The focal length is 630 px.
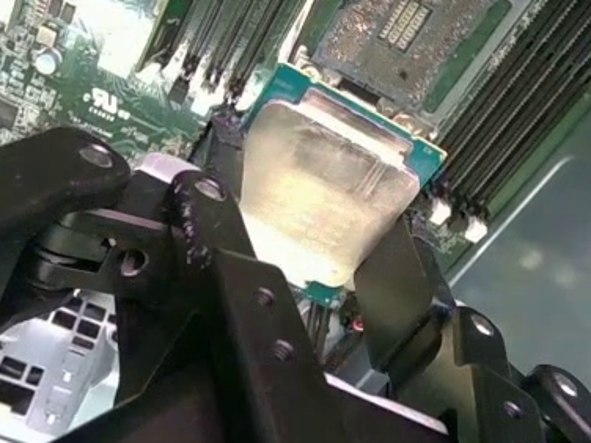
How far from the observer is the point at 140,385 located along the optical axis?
9.3 cm

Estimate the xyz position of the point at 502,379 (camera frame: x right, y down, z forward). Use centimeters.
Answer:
(3.3, 2.6, 10.1)

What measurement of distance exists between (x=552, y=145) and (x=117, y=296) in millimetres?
229

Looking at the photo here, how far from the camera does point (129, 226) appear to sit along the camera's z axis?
0.10m

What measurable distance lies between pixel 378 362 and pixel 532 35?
17.0cm

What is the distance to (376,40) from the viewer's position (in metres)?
0.25

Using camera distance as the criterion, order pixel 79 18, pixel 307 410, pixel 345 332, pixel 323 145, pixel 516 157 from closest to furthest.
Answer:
1. pixel 307 410
2. pixel 323 145
3. pixel 79 18
4. pixel 516 157
5. pixel 345 332

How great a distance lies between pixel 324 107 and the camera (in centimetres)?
13.8

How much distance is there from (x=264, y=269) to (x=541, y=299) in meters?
0.19

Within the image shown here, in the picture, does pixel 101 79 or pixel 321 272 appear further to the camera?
pixel 101 79

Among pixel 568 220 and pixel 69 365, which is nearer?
pixel 568 220

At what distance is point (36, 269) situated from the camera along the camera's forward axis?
9.5cm

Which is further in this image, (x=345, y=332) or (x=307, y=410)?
(x=345, y=332)

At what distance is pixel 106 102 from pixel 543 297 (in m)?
0.20

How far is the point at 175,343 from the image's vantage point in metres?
0.09

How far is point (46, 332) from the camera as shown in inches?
12.02

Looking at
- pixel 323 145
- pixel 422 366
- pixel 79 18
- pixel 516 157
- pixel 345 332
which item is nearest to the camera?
pixel 422 366

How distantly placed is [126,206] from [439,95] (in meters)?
0.19

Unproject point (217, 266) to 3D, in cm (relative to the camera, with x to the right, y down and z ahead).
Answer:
(-1.1, 0.6, 8.8)

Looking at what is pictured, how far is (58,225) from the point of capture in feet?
0.31

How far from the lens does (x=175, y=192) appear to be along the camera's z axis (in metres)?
0.11

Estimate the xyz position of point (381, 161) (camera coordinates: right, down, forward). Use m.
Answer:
(0.019, -0.014, 0.141)

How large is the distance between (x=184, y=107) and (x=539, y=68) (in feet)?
0.48
